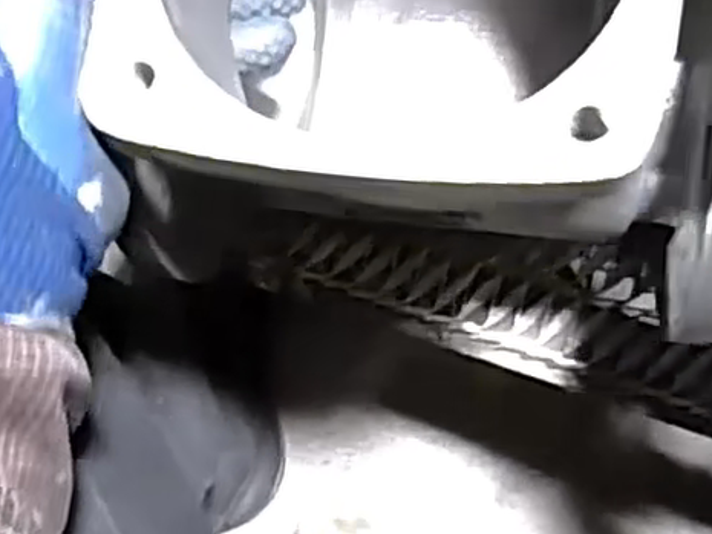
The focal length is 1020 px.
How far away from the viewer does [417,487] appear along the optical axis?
66.4cm

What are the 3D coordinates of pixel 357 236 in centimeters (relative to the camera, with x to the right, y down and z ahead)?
(0.1, -1.5, 46.3)

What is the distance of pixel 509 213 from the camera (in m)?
0.328

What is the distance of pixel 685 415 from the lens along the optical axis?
44.0 centimetres

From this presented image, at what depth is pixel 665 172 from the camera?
0.321 metres

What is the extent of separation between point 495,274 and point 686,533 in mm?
284

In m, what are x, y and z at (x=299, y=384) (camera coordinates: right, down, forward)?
(-0.036, 0.074, 0.670)

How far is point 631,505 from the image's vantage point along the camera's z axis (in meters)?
0.648

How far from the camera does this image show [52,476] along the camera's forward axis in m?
0.269

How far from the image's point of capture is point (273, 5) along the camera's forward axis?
347mm

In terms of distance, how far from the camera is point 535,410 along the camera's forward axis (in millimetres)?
653

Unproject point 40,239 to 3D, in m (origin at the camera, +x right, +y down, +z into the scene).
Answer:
(-0.078, -0.007, 0.255)

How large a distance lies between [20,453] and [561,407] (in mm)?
446

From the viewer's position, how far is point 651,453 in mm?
644
